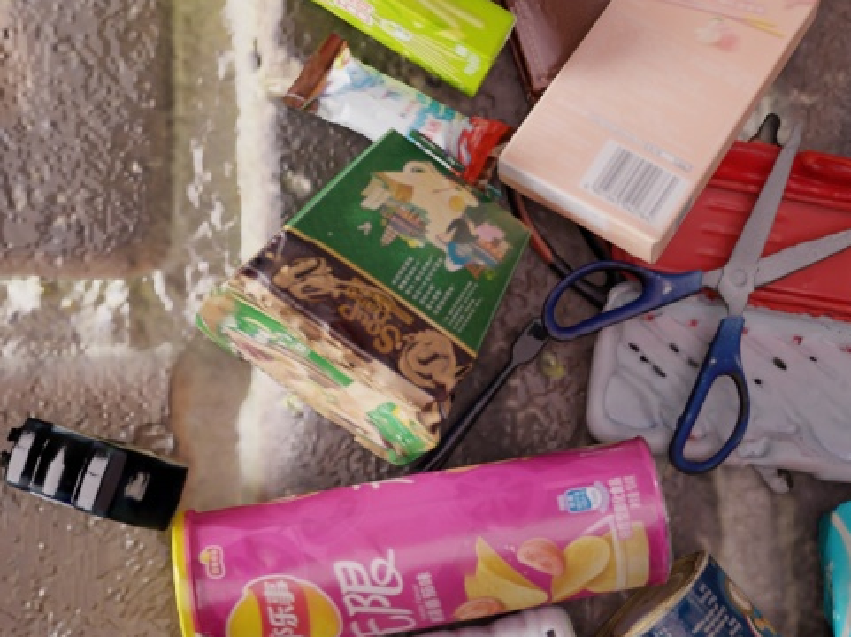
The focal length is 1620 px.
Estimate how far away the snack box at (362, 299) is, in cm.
73.0
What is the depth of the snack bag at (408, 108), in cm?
77.3
